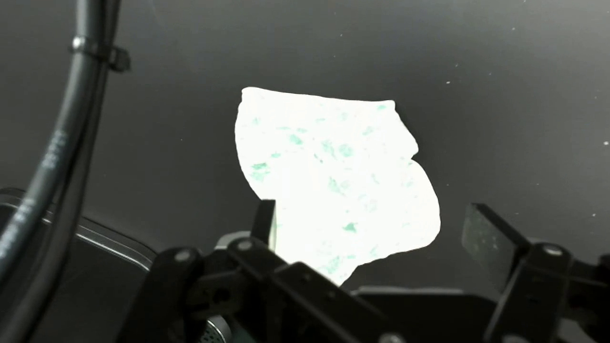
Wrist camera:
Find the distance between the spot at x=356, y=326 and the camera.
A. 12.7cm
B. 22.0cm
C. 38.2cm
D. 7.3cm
D. 7.3cm
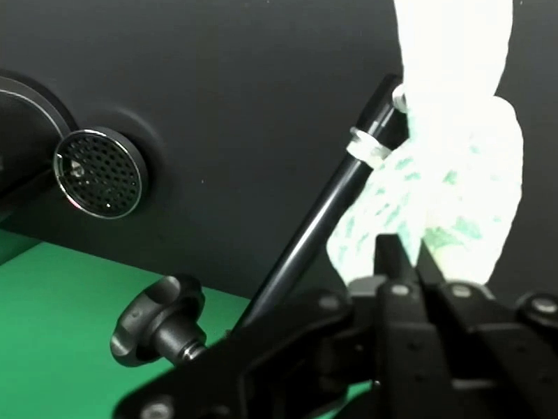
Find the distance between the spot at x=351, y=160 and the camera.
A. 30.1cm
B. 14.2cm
A. 30.1cm
